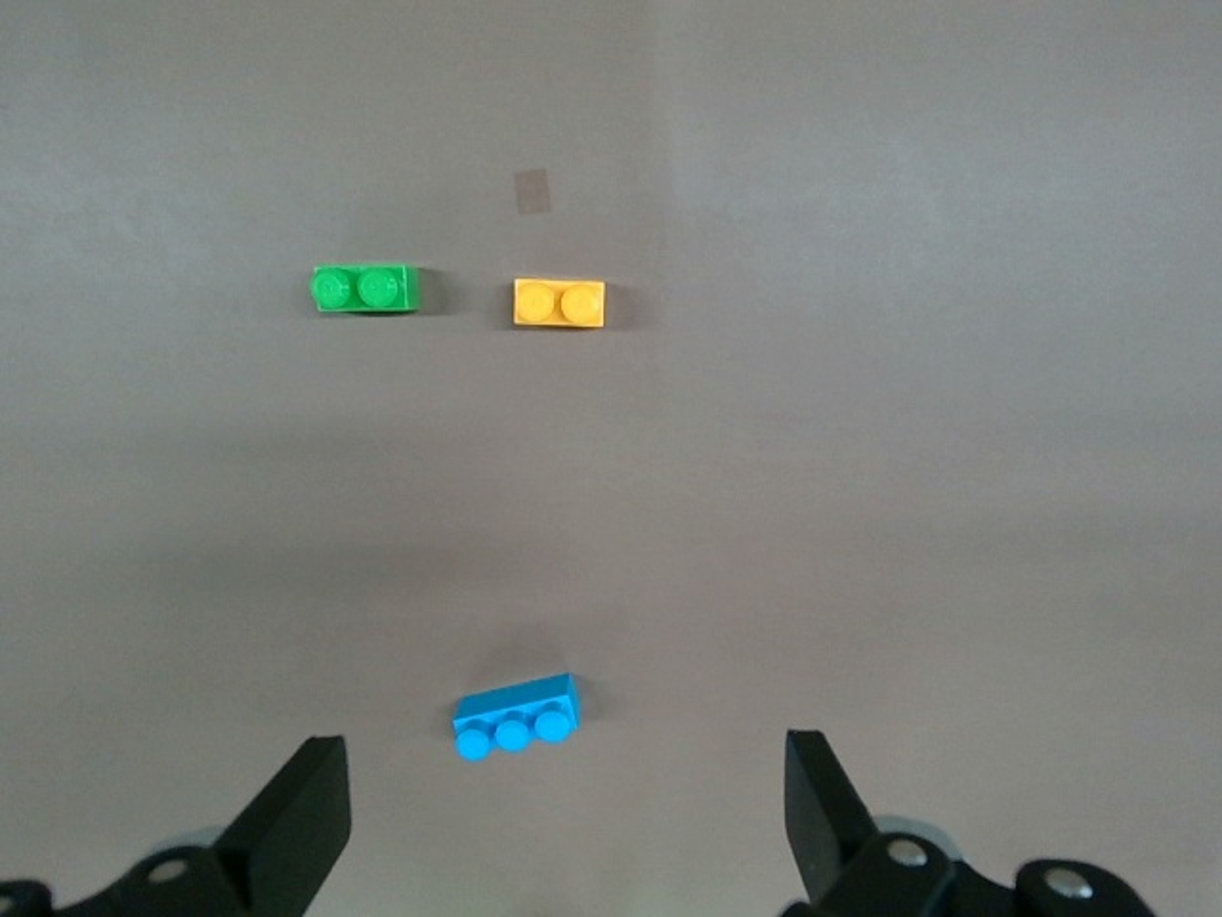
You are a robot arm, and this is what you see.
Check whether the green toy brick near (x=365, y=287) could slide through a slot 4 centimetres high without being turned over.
no
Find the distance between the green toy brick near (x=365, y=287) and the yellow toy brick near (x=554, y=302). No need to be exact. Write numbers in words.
thirteen centimetres
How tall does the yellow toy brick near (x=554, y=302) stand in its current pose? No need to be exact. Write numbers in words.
five centimetres
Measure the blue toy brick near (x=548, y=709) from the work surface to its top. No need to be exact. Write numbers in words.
five centimetres
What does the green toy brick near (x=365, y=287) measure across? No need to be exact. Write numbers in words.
three centimetres
